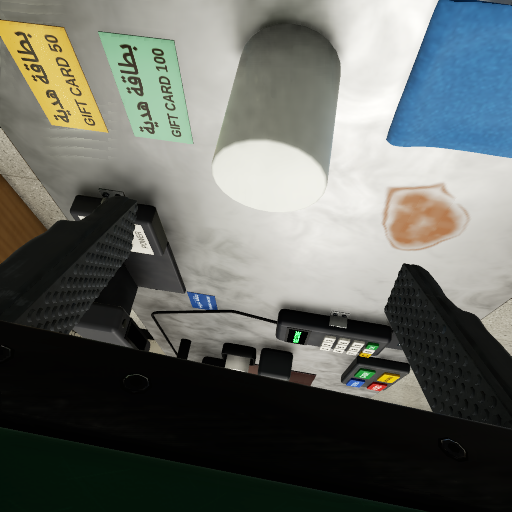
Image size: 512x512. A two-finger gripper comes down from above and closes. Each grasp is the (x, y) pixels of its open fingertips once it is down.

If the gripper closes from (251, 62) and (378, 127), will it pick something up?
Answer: No

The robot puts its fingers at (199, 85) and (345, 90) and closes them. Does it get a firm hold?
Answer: No

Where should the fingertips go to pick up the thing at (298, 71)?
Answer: [[212, 133], [337, 158]]

